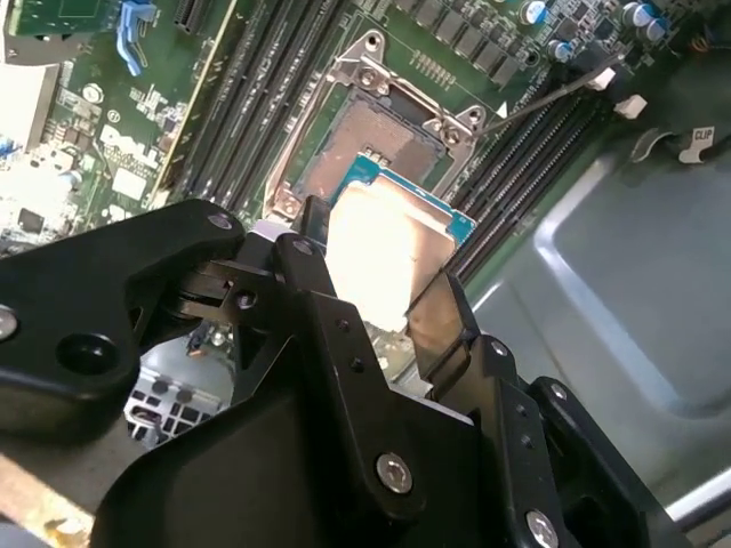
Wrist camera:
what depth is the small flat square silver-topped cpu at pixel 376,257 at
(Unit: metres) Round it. 0.15 m
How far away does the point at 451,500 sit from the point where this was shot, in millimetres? 73 mm
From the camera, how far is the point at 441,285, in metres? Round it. 0.15 m
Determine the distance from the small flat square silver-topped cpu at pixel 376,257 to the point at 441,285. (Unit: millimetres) 23 mm
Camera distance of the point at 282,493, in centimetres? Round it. 6 cm
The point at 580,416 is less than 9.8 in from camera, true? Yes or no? yes
